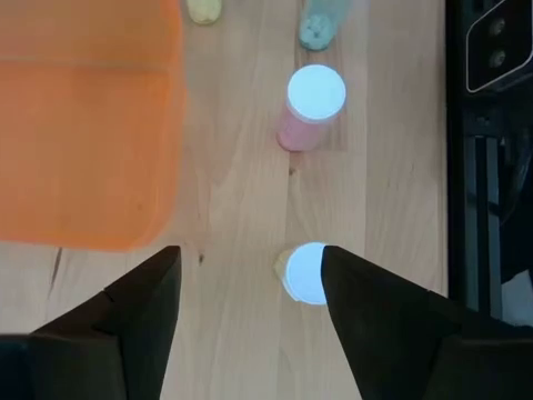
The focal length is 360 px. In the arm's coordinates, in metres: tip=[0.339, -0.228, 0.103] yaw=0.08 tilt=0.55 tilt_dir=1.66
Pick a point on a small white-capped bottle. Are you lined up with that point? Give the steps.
Small white-capped bottle: at (304, 272)
Where the gripper would land: (235, 272)
Offset right in the picture: about 0.027 m
Offset up in the picture: about -0.001 m
Picture right, in the arm's axes = (cos(yaw), sin(yaw)) = (cos(0.08), sin(0.08)) = (0.997, 0.080)
Picture up, in the arm's axes = (-sin(yaw), cos(yaw)) = (-0.080, 0.997)
Move = offset right * picture right + offset up * picture up = 0.027 * (0.997, 0.080) + (-0.001) * (-0.080, 0.997) = (0.027, 0.001) m
Target = tip + move = (0.339, -0.228) + (0.027, 0.001) = (0.366, -0.227) m
Distance to move = sqrt(0.027^2 + 0.001^2) = 0.027 m
Lined up (within 0.02 m)? 0.027 >= 0.02, so no
